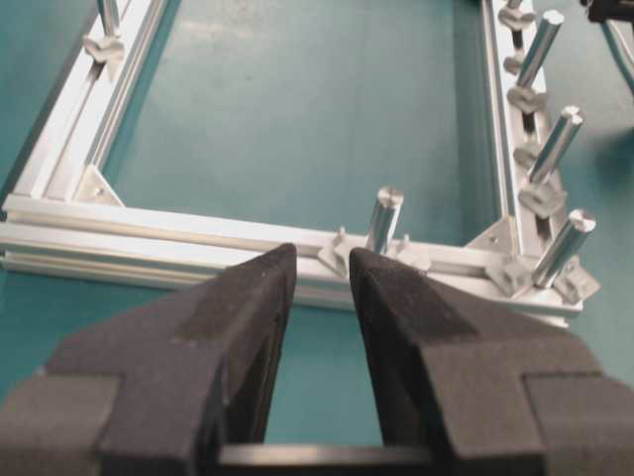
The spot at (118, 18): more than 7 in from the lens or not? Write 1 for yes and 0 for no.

1

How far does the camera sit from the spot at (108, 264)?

about 13.1 in

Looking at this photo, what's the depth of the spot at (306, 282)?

about 12.8 in

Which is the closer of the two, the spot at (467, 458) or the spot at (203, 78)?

the spot at (467, 458)

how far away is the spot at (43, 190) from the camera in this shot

about 13.8 in

